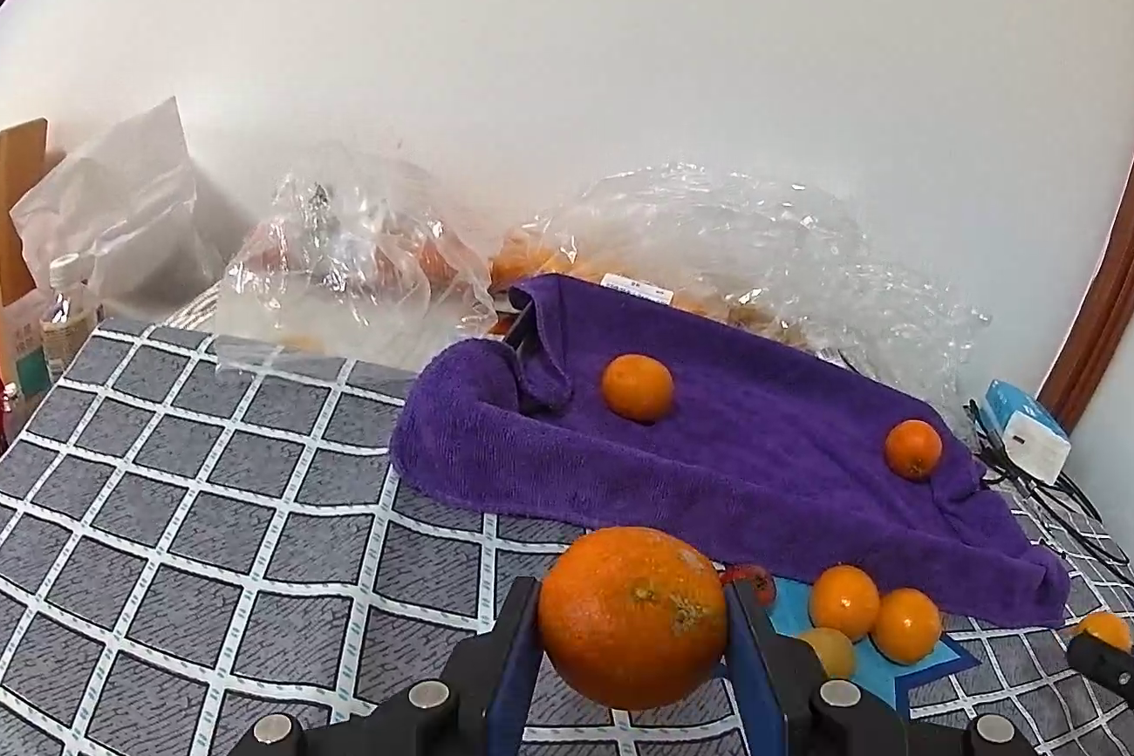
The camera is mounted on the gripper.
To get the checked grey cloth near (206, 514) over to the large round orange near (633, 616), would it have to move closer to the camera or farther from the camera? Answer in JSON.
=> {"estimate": "closer"}
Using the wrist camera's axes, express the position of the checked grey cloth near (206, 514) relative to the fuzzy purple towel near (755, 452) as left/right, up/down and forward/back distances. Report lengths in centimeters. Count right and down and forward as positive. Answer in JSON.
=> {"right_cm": -23.2, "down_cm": 2.3, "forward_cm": -15.2}
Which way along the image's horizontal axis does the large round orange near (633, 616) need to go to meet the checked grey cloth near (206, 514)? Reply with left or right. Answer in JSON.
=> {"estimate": "left"}
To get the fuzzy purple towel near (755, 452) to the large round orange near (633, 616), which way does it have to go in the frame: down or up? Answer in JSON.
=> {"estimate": "down"}
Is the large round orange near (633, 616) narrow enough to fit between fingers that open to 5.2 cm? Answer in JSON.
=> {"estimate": true}
